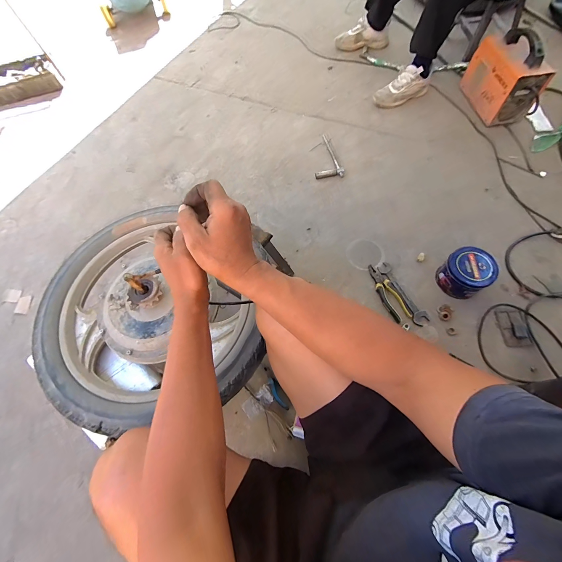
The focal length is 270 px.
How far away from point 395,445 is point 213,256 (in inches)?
13.57

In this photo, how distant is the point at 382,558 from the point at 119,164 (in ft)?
4.408

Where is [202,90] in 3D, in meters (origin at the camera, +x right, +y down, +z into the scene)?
(-0.360, -0.871, 1.253)

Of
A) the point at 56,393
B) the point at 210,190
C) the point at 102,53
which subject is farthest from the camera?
the point at 102,53

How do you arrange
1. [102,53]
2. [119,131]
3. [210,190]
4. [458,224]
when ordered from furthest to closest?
1. [102,53]
2. [119,131]
3. [458,224]
4. [210,190]

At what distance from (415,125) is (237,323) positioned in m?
1.118

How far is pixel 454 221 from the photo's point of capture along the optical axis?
0.912 meters

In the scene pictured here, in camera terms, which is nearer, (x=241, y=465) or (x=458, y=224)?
(x=241, y=465)

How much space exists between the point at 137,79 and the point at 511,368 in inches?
73.69

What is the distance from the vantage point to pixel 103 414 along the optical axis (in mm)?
427

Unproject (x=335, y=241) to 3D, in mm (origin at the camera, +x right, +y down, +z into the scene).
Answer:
(181, -132, 919)

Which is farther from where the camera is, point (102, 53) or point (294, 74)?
point (102, 53)

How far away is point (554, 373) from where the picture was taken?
2.122ft

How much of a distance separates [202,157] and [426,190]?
85.5cm

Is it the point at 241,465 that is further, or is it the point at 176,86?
the point at 176,86

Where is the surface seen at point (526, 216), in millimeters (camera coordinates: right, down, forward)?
(761, -202, 852)

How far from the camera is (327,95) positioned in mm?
1181

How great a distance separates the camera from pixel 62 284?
1.726 ft

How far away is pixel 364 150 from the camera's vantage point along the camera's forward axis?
1054 millimetres

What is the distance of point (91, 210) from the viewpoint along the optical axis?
1019mm

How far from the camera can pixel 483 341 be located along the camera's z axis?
0.723 m

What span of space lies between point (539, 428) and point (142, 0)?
215.6 centimetres

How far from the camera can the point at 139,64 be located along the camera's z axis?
54.07 inches
